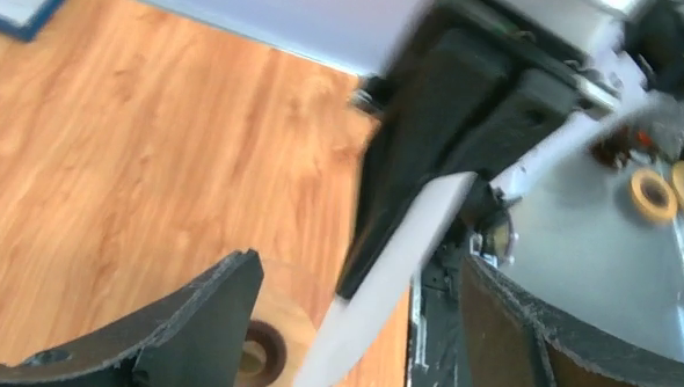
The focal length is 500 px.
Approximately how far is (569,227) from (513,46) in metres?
0.717

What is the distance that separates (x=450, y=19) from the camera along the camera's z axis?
169mm

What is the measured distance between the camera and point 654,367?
71mm

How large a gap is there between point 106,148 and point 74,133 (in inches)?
1.63

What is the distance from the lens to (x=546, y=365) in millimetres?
79

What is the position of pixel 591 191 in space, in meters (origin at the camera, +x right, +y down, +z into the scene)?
(0.438, -0.003, 0.861)

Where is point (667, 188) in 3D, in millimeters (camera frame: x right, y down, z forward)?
(595, -9, 892)

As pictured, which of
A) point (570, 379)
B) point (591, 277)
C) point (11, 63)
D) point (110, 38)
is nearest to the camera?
point (570, 379)

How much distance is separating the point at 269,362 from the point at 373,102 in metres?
0.280

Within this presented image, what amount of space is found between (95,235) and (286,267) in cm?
21.9

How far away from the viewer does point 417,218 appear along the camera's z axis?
0.204 meters

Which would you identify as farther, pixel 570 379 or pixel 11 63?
pixel 11 63

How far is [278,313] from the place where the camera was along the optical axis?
0.444 m

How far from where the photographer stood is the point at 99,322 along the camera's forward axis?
52.5 centimetres

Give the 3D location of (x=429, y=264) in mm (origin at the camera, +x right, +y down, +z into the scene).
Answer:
(120, 98, 684)

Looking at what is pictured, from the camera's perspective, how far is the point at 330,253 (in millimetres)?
650

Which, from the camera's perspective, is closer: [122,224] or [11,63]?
[122,224]

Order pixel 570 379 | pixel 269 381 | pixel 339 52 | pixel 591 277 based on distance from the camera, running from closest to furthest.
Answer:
pixel 570 379, pixel 269 381, pixel 591 277, pixel 339 52

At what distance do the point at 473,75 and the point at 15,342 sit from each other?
0.522m

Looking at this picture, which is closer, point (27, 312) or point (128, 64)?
point (27, 312)

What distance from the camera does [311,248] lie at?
645 mm

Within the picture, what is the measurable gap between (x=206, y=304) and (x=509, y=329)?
6.2 centimetres

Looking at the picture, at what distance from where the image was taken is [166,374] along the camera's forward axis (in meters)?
0.083
